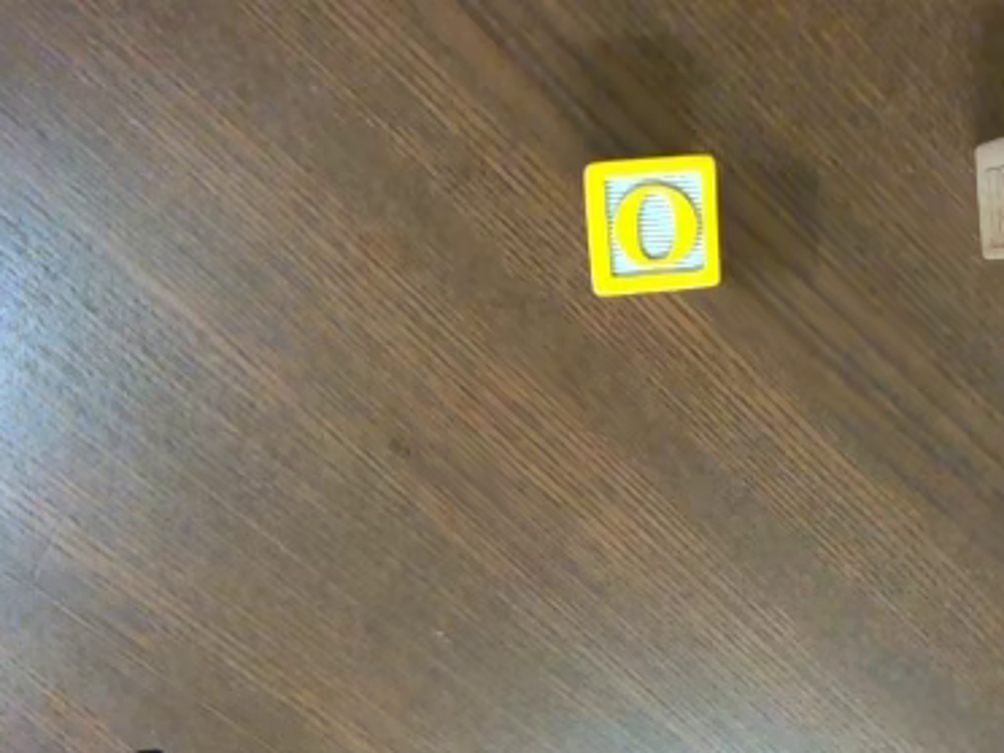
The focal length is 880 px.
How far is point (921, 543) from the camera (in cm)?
25.9
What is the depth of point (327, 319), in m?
0.240
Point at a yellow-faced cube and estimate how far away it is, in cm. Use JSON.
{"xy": [654, 206], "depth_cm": 20.6}
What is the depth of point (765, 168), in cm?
23.3
